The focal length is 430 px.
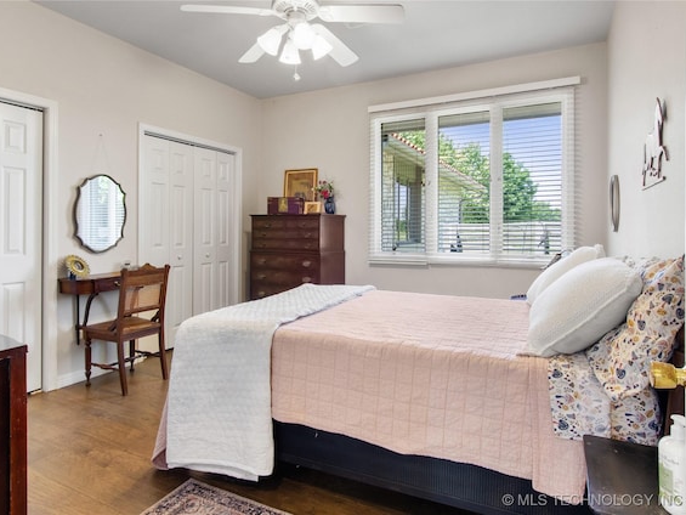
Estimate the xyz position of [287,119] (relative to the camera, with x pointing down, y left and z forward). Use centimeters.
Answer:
(-161, 66, 497)

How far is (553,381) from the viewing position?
1374 millimetres

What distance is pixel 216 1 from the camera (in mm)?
3012

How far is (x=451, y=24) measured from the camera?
3273 mm

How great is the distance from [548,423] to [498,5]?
2.87 metres

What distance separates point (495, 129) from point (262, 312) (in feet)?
9.78

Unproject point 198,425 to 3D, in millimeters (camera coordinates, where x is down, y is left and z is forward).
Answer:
(751, 646, 1884)

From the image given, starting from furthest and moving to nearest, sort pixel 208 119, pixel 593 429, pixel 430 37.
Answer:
1. pixel 208 119
2. pixel 430 37
3. pixel 593 429

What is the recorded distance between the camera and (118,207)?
3520 millimetres

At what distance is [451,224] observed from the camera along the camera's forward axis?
13.8 feet

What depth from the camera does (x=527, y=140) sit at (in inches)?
153

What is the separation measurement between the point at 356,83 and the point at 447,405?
152 inches

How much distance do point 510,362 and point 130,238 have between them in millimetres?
3289

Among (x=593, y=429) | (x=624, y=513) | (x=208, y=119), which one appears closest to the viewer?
(x=624, y=513)

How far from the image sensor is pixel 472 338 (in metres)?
1.76

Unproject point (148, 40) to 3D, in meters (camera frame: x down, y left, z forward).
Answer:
(-1.80, 1.62, 3.50)

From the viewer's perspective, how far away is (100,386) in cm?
315

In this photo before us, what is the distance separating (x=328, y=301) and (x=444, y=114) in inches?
103

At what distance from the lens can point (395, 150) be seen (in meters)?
4.47

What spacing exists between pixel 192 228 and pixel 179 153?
29.5 inches

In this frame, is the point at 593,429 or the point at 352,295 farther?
the point at 352,295

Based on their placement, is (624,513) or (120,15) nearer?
(624,513)

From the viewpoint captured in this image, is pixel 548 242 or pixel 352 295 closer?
pixel 352 295
